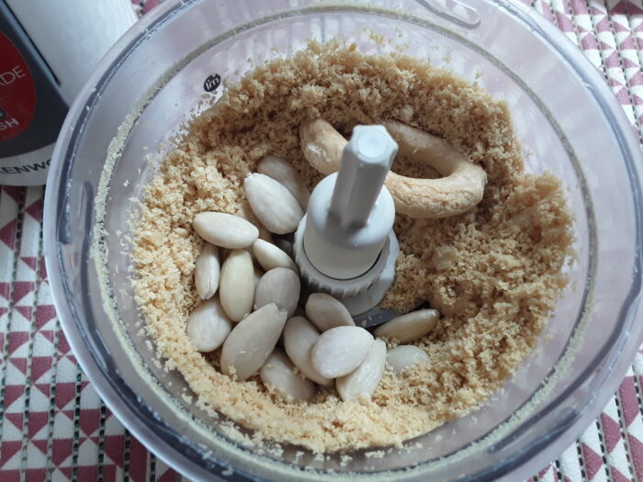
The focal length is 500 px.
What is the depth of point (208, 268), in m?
0.16
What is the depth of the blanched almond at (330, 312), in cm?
16.0
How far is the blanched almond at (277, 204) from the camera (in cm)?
16.6
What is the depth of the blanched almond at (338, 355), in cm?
14.8
